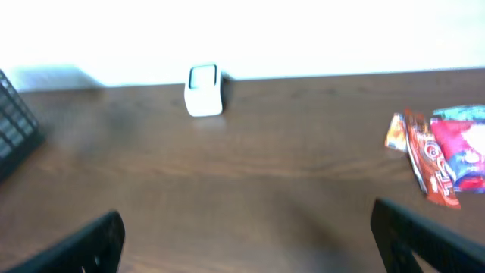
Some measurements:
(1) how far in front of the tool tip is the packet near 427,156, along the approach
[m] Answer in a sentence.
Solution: The axial distance from the jaws to the packet near 427,156 is 0.292 metres.
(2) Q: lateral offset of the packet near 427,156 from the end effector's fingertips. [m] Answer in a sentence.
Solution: Measured sideways from the fingers, the position of the packet near 427,156 is 0.315 metres right.
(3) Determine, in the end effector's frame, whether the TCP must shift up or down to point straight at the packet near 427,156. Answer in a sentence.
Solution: To aim directly at the packet near 427,156, the end effector must shift, in its own frame, down.
